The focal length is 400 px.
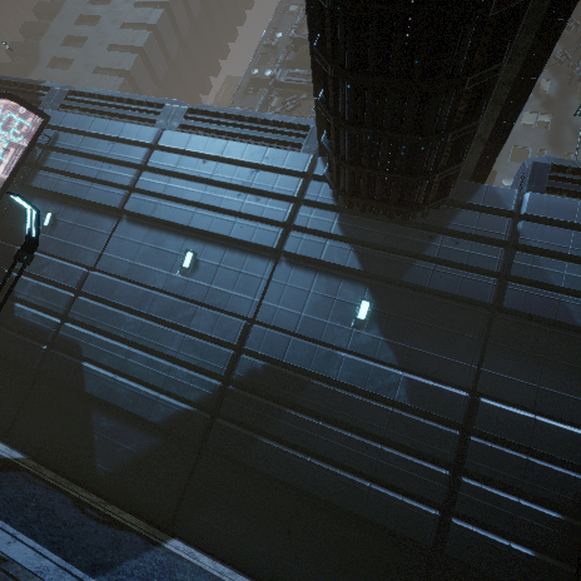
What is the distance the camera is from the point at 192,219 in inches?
514

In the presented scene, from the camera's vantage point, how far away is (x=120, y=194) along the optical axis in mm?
13856

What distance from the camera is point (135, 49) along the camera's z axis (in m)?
39.1

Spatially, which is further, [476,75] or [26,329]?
[26,329]

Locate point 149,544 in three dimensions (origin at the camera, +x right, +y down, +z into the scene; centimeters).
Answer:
(-326, 584, 870)

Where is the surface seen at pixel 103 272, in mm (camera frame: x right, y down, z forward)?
(-6496, -621, 13258)

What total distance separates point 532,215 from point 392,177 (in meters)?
4.33

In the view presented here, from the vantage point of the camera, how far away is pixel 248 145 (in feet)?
45.5

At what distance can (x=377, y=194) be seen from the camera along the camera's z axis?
443 inches

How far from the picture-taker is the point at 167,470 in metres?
10.4

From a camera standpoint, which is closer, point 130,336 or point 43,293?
point 130,336

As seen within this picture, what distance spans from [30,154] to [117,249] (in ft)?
20.6

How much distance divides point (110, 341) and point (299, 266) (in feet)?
20.5

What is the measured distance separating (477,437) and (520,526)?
1.90m

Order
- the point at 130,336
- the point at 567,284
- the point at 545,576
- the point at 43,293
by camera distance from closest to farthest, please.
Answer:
the point at 545,576 < the point at 567,284 < the point at 130,336 < the point at 43,293

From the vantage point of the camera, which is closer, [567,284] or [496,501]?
[496,501]

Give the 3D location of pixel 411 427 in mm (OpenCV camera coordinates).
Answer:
(2879, 3352, 9964)

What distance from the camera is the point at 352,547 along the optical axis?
932 centimetres

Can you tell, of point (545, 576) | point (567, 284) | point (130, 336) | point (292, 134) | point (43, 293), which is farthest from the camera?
point (292, 134)

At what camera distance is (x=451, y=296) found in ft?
36.5

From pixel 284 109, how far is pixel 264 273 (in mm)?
23237

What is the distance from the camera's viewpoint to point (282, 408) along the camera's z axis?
34.4 ft

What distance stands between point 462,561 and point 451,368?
425 cm
